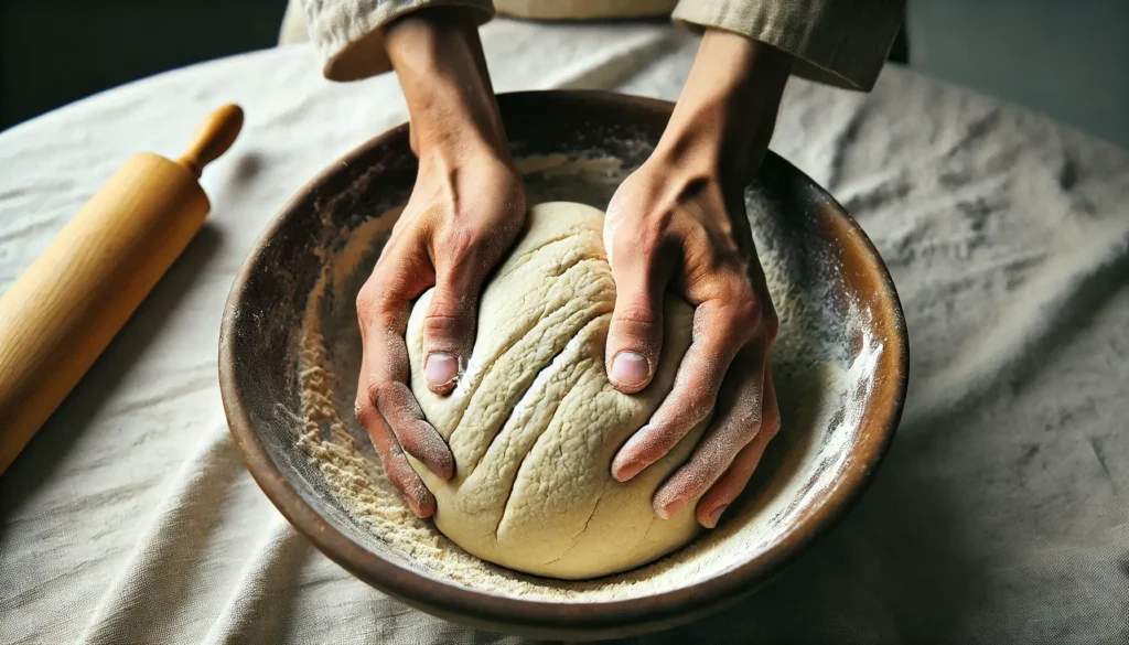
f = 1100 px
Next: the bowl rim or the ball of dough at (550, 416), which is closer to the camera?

The bowl rim

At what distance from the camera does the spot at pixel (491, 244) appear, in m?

0.62 m

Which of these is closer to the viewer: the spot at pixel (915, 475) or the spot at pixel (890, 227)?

The spot at pixel (915, 475)

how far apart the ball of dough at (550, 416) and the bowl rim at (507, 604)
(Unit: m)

0.12 m

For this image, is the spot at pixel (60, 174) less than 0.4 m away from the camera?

No

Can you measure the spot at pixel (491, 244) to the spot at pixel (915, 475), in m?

0.29 m

